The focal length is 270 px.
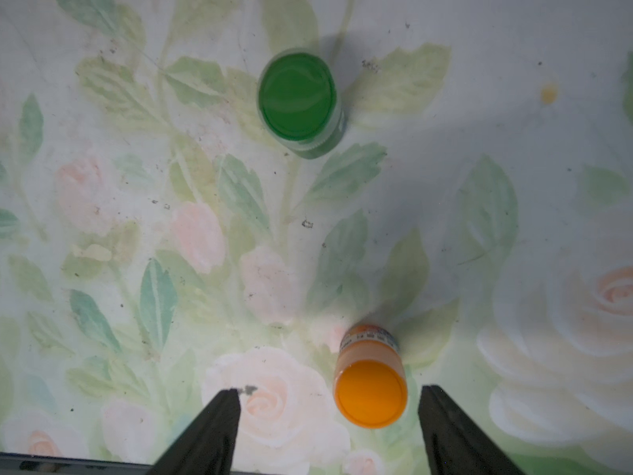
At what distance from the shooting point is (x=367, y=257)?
0.14m

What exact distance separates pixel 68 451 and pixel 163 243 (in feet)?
0.57

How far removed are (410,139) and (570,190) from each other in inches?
3.04

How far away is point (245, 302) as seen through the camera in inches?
6.16

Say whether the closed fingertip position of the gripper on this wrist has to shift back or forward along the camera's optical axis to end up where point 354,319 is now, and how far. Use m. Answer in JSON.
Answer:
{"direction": "forward", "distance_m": 0.052}

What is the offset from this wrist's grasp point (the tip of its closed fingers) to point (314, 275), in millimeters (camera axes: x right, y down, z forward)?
(-4, -34, 54)

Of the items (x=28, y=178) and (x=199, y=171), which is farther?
(x=28, y=178)

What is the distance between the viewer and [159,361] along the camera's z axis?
0.17m

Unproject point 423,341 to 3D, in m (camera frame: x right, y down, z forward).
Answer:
(0.058, 0.052, 0.141)

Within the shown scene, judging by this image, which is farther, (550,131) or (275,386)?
(275,386)

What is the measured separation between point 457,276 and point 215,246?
5.24 inches

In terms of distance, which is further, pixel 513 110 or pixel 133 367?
pixel 133 367

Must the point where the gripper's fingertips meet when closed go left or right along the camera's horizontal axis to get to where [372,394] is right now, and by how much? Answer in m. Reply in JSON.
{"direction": "right", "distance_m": 0.021}

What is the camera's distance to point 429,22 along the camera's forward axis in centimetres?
12.5

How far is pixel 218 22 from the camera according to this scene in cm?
14.2

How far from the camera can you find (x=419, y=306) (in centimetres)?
13.9

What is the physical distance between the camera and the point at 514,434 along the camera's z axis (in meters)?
0.14

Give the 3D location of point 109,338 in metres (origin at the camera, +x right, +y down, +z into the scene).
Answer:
(-0.137, 0.062, 0.177)

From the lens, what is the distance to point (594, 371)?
5.05 inches

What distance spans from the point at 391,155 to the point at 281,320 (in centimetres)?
10.3

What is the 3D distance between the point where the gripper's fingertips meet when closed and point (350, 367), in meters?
0.02

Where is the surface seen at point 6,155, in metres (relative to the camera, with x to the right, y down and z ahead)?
(-0.195, -0.048, 0.174)

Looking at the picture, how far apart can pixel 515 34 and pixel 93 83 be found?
8.65 inches

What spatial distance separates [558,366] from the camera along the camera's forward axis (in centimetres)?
13.1

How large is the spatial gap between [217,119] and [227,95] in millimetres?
13
